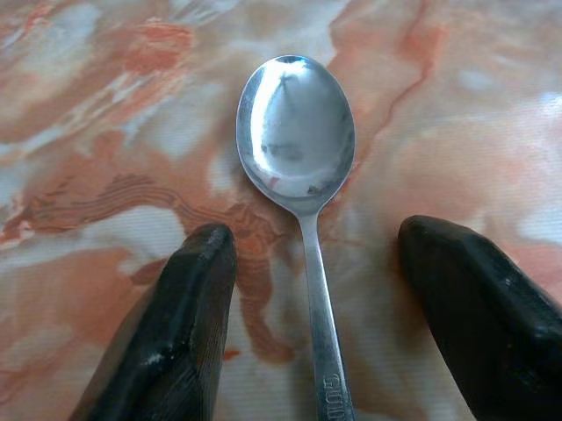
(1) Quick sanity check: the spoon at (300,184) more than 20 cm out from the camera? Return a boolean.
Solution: False
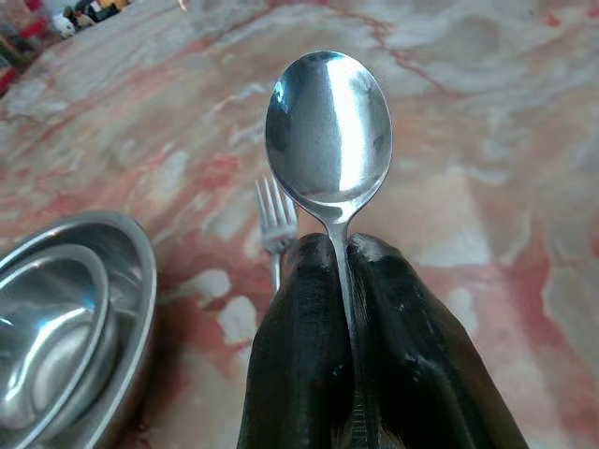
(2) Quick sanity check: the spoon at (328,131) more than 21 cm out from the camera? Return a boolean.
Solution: False
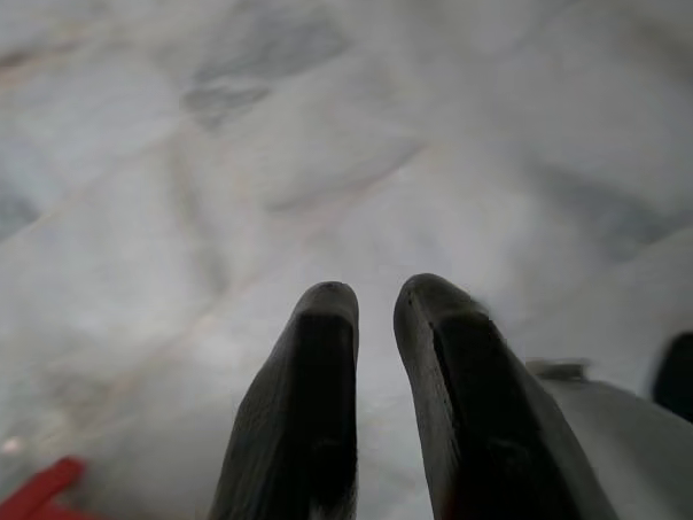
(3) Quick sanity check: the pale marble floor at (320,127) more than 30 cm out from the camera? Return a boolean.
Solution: True
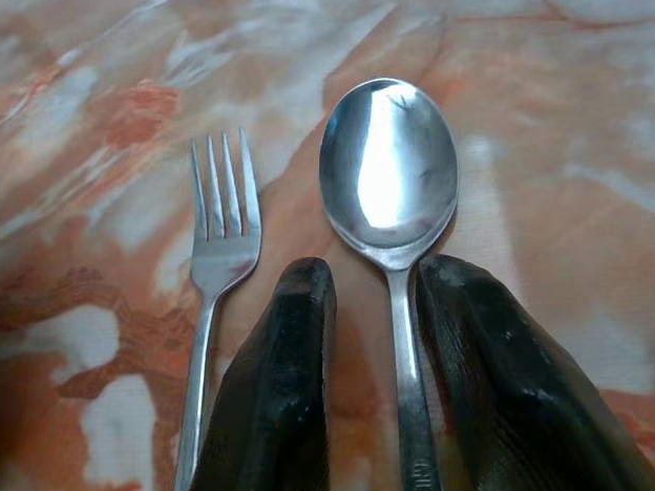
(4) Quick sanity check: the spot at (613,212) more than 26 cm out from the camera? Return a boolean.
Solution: False
